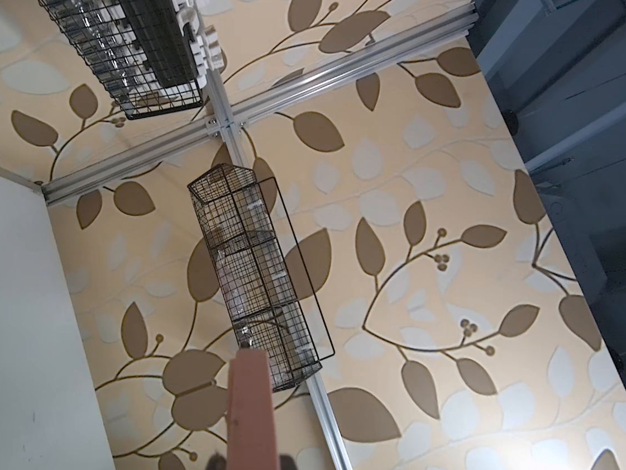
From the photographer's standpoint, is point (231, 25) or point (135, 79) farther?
point (231, 25)

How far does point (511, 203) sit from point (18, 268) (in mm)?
914

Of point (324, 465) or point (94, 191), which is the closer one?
point (324, 465)

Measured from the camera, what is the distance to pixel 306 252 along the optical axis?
30.42 inches

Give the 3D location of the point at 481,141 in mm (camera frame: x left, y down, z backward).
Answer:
(-327, -171, -836)

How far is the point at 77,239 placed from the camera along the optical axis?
758 millimetres

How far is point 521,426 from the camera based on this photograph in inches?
29.08

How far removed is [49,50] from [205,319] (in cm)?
50.5

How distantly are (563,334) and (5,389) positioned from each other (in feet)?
3.083

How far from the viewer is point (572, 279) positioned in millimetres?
788

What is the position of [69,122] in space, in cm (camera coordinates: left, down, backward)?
(42.9, -18.5, -60.9)

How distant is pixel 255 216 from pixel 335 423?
1.312ft

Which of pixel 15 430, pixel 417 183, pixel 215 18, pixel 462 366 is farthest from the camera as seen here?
pixel 417 183

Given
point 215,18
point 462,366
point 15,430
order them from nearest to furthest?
1. point 15,430
2. point 215,18
3. point 462,366

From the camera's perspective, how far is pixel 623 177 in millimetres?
3055

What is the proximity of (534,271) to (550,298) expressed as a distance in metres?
0.054

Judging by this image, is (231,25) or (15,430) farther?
(231,25)

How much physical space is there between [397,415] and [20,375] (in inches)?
25.83

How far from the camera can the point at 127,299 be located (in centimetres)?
74.5

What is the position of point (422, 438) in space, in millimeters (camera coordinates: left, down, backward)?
(-201, 363, -726)

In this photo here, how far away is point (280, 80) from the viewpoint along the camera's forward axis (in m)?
0.788

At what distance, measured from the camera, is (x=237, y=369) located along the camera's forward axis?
0.086 meters

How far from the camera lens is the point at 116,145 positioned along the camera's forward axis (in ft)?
2.394
